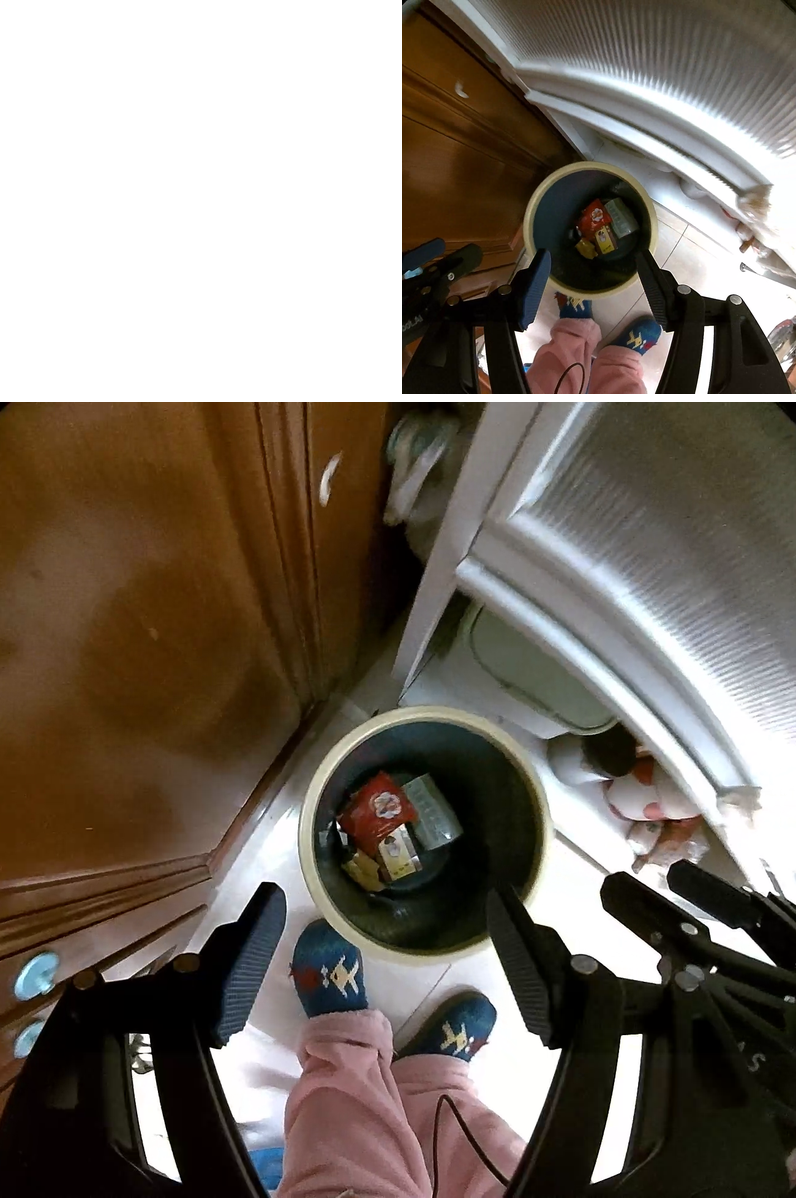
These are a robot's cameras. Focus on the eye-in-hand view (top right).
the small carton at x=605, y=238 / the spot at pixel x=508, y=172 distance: 30.0 centimetres
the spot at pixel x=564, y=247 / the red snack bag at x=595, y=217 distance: 11.4 centimetres
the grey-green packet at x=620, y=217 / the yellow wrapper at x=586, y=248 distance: 13.1 centimetres
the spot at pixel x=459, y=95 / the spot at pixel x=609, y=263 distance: 48.7 centimetres
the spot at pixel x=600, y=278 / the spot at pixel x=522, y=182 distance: 27.8 centimetres
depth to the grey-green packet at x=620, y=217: 48.1 centimetres
